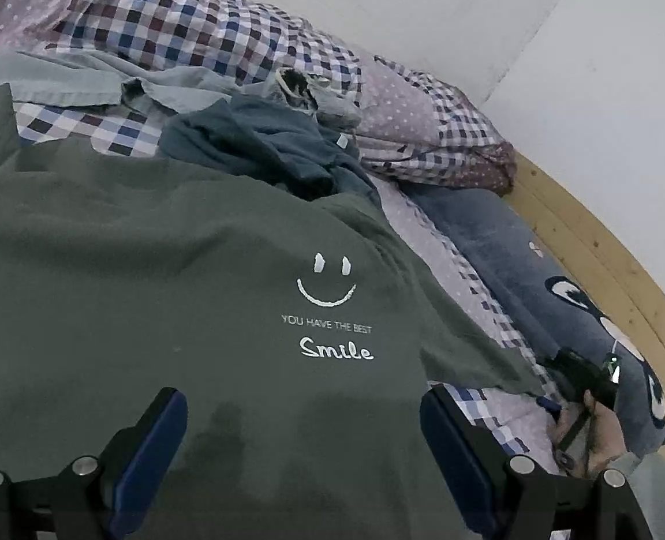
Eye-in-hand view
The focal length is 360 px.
1. What's the depth of the bed at <469, 267> in this frame?
82.1 cm
2. Tell me which of the spot at pixel <309, 447> and the spot at pixel <174, 30> sits nearer to the lens.
the spot at pixel <309, 447>
3. Which is farther out, the spot at pixel <304, 239> or the spot at pixel <417, 85>?
the spot at pixel <417, 85>
4. depth from camera for the spot at pixel <474, 221>
93.9 cm
5. Quick one: the spot at pixel <334, 67> nearer the lens than the spot at pixel <246, 12>? Return a boolean.
false
